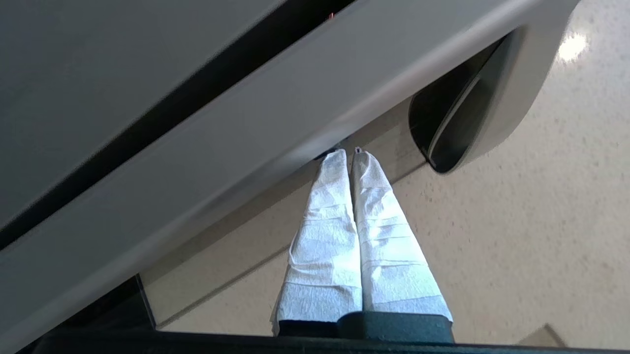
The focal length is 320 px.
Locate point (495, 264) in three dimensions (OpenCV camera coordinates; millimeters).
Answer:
(190, 93, 332)

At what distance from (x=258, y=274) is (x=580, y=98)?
411 millimetres

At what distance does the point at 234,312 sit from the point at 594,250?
1.299 ft

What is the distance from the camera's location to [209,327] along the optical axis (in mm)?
379

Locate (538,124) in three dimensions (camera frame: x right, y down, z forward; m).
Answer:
(0.245, -0.058, 0.344)

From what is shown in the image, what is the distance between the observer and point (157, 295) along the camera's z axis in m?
0.401

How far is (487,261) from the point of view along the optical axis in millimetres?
334

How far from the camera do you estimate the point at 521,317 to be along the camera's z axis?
12.64 inches

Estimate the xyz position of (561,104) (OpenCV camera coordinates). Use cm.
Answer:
(26.9, -7.9, 34.2)

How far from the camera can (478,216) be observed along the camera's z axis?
0.342 m

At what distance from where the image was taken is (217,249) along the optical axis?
15.48 inches

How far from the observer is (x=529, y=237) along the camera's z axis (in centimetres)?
33.0

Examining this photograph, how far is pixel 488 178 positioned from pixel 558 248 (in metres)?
0.097

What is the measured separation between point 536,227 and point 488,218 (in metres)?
0.047

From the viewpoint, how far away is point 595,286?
1.026 feet

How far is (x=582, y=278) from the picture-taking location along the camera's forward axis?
0.316 meters

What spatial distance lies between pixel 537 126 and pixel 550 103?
0.030 m
